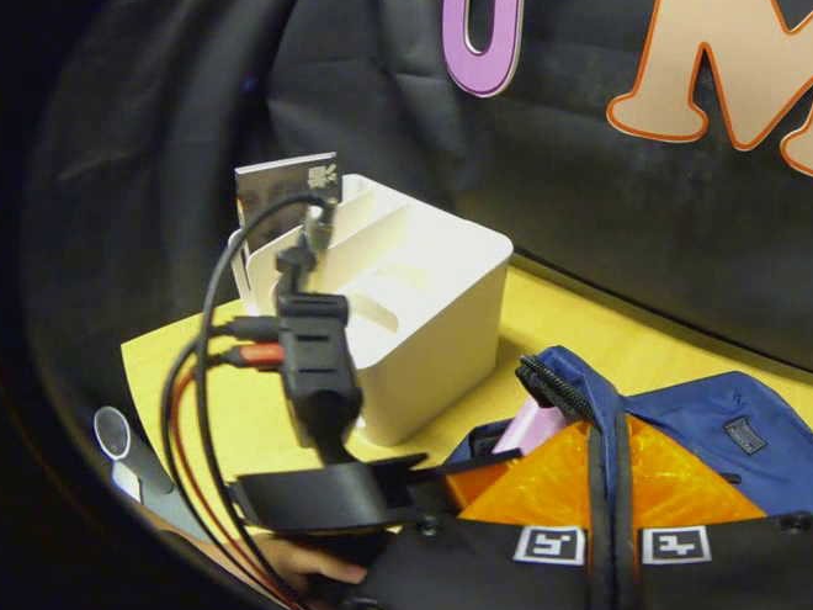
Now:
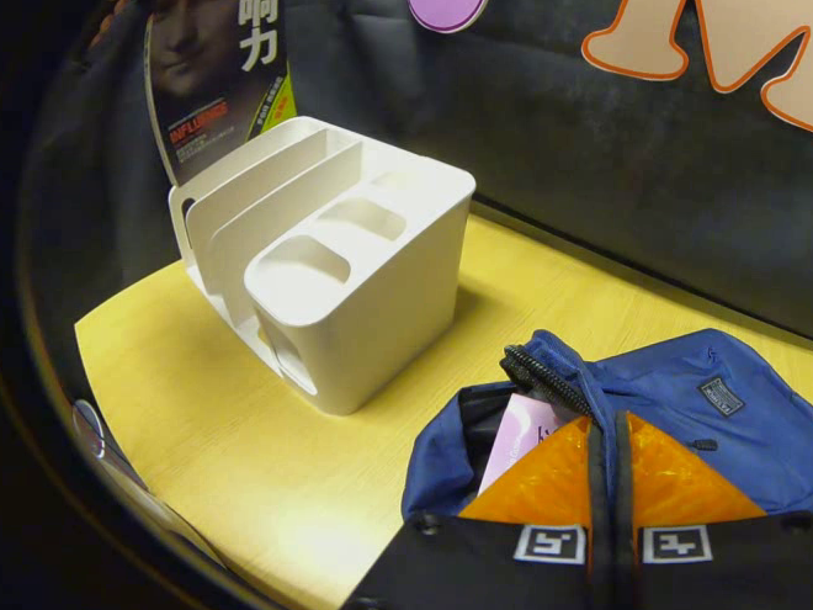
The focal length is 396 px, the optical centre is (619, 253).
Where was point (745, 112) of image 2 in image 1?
[766, 168]
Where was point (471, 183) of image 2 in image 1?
[509, 244]
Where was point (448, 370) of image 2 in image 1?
[490, 410]
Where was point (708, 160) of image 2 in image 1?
[736, 215]
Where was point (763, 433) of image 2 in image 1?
[781, 478]
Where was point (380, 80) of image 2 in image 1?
[425, 140]
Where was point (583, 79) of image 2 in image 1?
[611, 142]
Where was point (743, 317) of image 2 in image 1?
[781, 366]
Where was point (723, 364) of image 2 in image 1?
[747, 405]
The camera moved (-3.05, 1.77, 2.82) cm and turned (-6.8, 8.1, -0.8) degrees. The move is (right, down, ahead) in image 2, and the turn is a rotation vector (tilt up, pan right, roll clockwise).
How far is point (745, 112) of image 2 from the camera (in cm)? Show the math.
Same point in image 1: (766, 168)
Lens distortion: too large to triangulate
Depth by eye ≈ 43.1 cm
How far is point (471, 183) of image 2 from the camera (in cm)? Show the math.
Same point in image 1: (509, 244)
Lens distortion: too large to triangulate
Depth by eye ≈ 37.3 cm
